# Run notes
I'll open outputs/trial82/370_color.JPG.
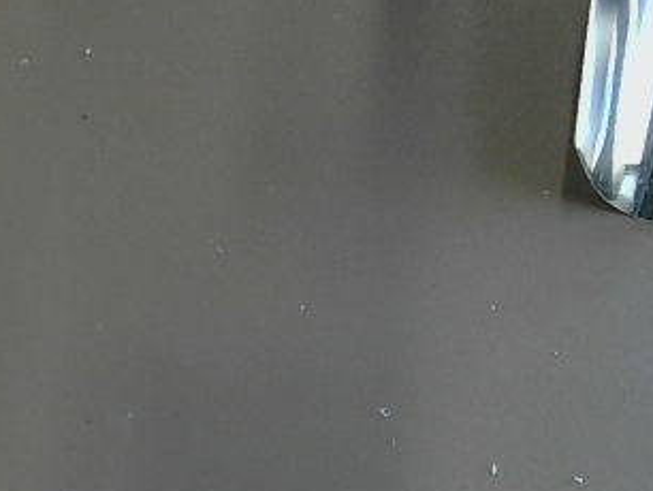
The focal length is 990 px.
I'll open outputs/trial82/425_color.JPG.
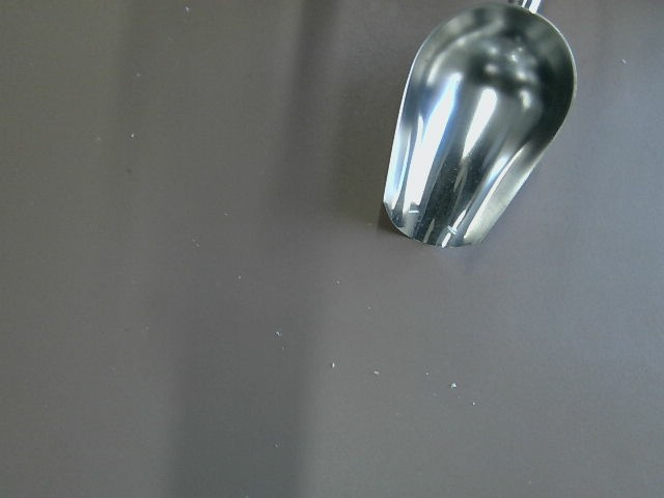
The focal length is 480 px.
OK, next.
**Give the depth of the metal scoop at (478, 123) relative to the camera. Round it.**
around 30cm

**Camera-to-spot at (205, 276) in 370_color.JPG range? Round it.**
around 36cm

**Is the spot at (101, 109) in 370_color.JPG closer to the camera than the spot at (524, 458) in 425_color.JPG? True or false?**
false

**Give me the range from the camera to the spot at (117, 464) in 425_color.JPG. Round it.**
around 32cm

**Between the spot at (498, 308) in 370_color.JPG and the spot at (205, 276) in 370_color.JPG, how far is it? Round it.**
around 10cm

